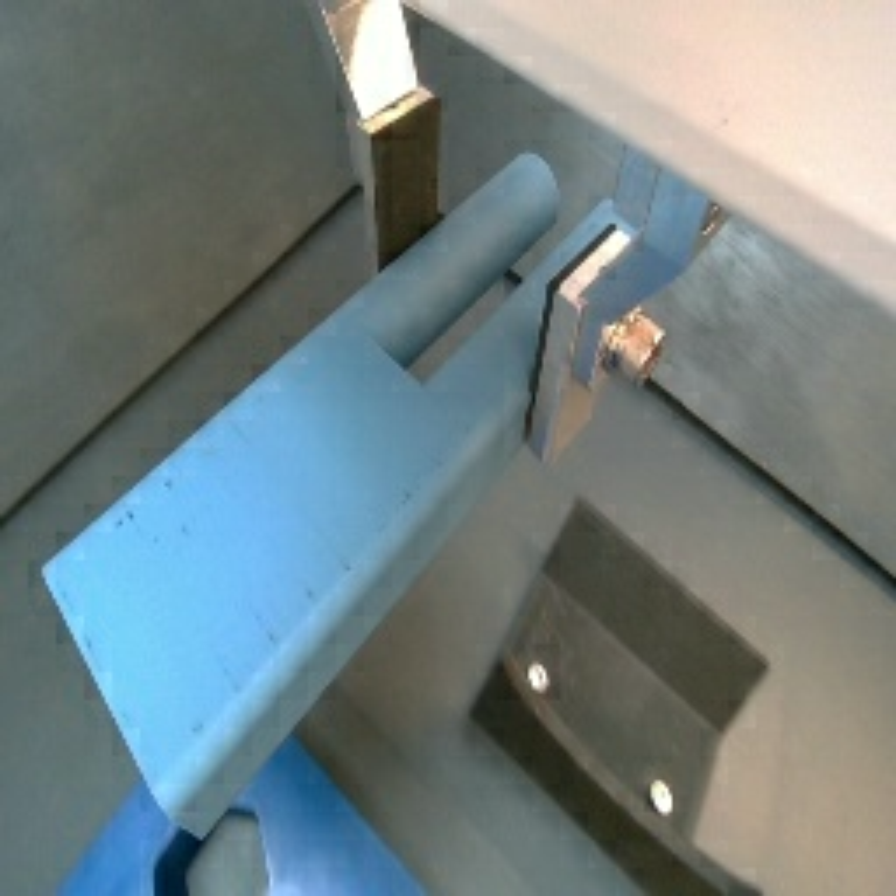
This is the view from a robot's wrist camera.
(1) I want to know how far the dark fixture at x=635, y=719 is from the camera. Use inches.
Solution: ~11.7 in
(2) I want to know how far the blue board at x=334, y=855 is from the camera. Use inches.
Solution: ~8.5 in
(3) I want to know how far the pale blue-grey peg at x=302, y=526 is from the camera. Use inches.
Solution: ~4.5 in
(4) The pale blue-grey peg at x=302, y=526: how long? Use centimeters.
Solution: ~16.4 cm
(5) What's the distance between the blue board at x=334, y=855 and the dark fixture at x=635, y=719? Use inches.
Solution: ~6.7 in
